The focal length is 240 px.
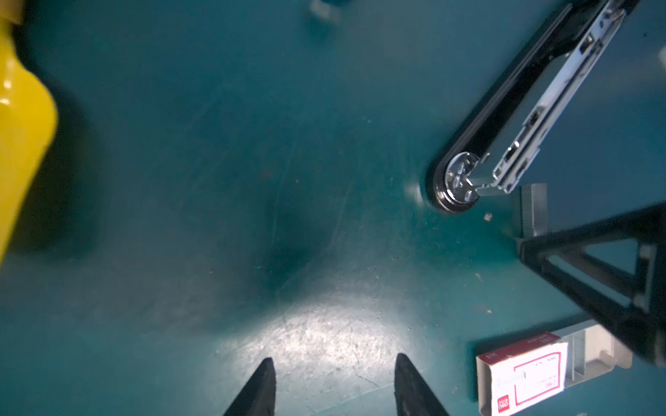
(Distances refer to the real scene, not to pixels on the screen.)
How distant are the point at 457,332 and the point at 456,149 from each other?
4.53 inches

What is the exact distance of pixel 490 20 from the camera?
0.162m

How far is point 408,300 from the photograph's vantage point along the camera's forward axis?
0.155m

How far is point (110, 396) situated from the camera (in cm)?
11.7

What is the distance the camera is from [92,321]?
115 mm

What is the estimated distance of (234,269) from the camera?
0.129m

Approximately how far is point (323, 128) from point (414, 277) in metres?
0.103

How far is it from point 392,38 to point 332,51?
3.8 centimetres

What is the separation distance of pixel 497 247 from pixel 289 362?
15.5 cm

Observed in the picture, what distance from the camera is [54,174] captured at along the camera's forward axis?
110mm

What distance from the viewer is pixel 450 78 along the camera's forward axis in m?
0.157

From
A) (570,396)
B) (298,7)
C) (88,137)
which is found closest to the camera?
(88,137)

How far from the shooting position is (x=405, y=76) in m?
0.149

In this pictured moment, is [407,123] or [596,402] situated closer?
[407,123]

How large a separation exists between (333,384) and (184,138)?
0.153 m

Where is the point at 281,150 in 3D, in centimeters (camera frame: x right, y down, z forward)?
(-2.8, -2.9, 13.3)

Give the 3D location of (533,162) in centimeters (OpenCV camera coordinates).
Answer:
(14.3, -3.0, 17.5)

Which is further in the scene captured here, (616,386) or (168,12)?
(616,386)

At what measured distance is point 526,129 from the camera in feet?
0.447

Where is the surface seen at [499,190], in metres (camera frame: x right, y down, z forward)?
(0.097, -0.009, 0.141)

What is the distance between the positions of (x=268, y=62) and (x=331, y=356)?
6.24 inches

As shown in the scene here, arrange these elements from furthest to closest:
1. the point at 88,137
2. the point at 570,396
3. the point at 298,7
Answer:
1. the point at 570,396
2. the point at 298,7
3. the point at 88,137
